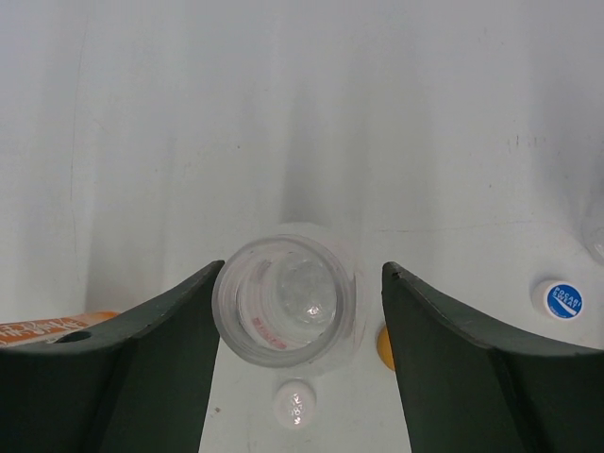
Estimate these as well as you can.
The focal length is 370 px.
If the arm picks up the loose white cap seen at (296, 404) and sets it down on the blue-and-white cap seen at (562, 300), is its sideways motion in the image rightward? Format: JSON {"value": "yes"}
Suppose the loose white cap seen at (296, 404) stays put and the blue-and-white cap seen at (562, 300) is blown toward it. Would the blue-and-white cap seen at (562, 300) drift to the right in the photo? Format: JSON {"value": "no"}
Which has less clearance from the photo's top edge, the loose white cap seen at (296, 404) or the blue-and-white cap seen at (562, 300)? Format: JSON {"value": "the blue-and-white cap"}
In pixel coordinates with the origin at the top-left and y increasing downward, which has the smaller y value: the loose white cap seen at (296, 404) or the blue-and-white cap seen at (562, 300)? Format: JSON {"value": "the blue-and-white cap"}
